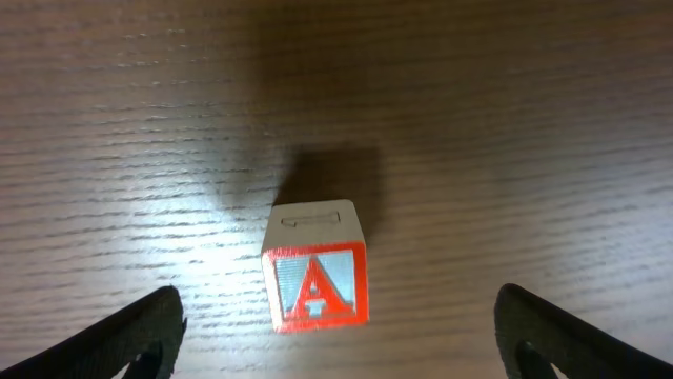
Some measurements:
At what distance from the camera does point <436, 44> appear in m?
Somewhere near 0.107 metres.
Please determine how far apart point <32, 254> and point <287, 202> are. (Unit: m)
Approximately 0.093 metres.
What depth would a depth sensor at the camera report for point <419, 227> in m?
Roughly 0.129 metres from the viewpoint.
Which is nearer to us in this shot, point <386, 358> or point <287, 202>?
Should be point <287, 202>.
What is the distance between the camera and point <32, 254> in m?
Depth: 0.121 metres.
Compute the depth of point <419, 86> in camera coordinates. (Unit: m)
The depth is 0.111 metres.
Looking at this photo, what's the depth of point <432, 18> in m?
I'd estimate 0.104 metres.
